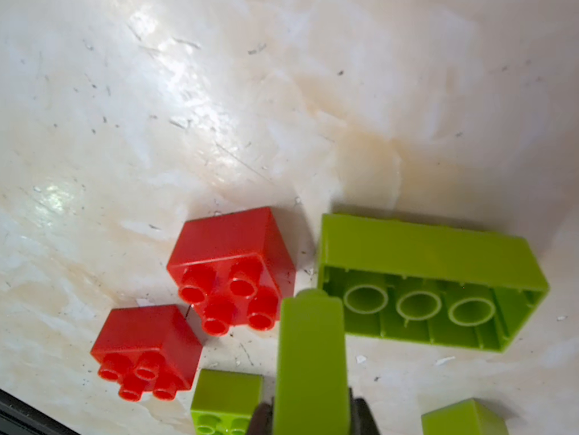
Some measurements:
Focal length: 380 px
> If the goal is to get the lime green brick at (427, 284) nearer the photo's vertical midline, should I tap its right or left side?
right
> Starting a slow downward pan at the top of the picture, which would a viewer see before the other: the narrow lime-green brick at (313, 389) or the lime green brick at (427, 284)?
the lime green brick
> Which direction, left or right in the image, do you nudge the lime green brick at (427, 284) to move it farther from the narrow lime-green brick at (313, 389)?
right
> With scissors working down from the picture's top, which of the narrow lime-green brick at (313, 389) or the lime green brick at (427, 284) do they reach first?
the lime green brick
